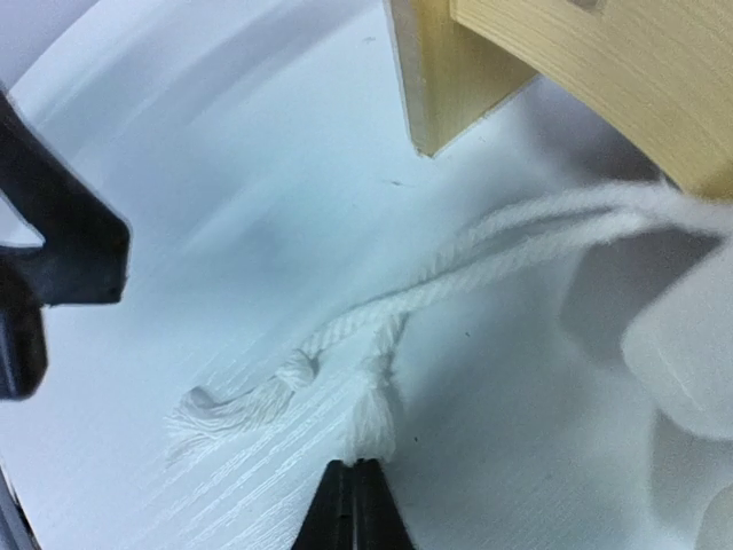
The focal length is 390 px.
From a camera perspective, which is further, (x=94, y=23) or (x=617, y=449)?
(x=94, y=23)

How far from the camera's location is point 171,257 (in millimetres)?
131

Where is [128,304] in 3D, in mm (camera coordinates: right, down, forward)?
(-85, 11, 129)

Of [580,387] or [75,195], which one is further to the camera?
[580,387]

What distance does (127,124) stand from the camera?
6.46 inches

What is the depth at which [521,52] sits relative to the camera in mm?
71

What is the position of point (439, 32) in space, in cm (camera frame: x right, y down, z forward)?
(1.9, -5.8, 8.1)

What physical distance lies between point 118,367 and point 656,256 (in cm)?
18.5

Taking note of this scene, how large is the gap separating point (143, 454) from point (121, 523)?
31 mm

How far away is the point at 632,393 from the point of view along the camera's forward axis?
8.8 cm

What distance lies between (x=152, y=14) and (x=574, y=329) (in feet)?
0.977

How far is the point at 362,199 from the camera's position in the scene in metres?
0.123

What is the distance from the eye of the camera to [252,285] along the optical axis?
0.121m

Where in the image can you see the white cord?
[458, 269]

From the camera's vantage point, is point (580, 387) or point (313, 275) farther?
point (313, 275)

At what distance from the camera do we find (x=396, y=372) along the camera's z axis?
4.11 inches

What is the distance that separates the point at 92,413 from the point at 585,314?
0.171m

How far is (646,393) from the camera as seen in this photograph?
0.087 m
